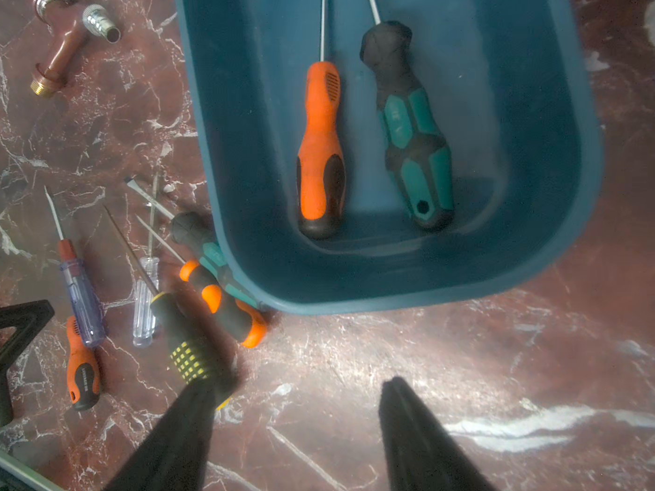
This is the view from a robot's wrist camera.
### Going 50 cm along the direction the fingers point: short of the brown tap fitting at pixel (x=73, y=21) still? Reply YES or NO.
NO

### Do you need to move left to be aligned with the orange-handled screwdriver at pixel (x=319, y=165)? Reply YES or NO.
NO

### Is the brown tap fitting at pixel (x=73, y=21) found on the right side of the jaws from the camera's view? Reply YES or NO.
NO

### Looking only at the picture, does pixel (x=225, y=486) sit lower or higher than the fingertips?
lower

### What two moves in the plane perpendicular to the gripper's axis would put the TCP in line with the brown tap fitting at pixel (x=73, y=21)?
212 mm to the left / 107 mm up

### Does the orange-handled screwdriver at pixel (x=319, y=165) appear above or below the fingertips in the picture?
above

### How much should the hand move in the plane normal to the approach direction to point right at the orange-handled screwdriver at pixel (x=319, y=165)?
13 mm to the right / 29 mm up

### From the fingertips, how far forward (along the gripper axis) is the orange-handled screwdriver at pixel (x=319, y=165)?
115 mm

